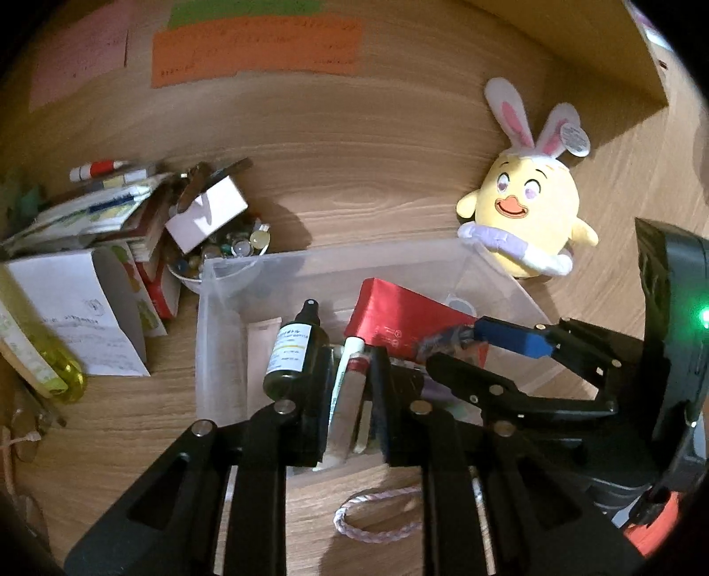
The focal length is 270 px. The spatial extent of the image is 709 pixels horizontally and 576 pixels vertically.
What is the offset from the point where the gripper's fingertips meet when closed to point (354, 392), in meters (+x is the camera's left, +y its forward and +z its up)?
(0.000, 0.039, -0.033)

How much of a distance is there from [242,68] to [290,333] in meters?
0.246

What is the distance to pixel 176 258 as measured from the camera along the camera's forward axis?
0.684 ft

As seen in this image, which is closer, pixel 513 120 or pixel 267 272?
pixel 267 272

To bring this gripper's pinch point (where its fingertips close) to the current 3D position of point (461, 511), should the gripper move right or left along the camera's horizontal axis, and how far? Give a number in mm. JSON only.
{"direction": "right", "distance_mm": 23}

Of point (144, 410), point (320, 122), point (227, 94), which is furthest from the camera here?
point (320, 122)

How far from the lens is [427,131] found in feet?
0.958

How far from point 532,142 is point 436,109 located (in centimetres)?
14.8

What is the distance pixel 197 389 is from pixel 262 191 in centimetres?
22.8

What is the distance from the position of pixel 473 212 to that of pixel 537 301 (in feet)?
0.528

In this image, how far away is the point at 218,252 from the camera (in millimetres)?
218

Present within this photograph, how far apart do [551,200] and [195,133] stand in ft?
1.306

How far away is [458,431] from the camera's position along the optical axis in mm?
66

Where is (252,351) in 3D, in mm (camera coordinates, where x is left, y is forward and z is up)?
(88, 219, -55)

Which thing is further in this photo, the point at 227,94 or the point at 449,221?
the point at 449,221

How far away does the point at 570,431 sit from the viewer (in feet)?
0.246

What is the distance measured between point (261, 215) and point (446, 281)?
223mm

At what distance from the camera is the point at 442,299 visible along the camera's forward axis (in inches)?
12.09

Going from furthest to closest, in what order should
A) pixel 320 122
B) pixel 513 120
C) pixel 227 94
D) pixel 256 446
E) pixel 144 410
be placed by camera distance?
pixel 513 120, pixel 320 122, pixel 227 94, pixel 144 410, pixel 256 446

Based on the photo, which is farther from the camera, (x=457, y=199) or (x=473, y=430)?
(x=457, y=199)

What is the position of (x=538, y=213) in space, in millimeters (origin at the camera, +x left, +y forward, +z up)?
(-218, 264, 89)

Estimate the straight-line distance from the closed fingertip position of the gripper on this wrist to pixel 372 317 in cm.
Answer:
9.1

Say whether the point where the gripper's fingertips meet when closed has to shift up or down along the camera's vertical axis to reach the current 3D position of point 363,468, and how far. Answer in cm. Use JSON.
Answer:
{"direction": "down", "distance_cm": 9.2}

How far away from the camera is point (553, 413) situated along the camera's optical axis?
8.4cm

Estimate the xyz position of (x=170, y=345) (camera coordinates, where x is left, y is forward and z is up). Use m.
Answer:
(0.173, 0.209, -0.054)

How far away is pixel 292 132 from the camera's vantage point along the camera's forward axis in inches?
9.64

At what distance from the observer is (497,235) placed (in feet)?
0.938
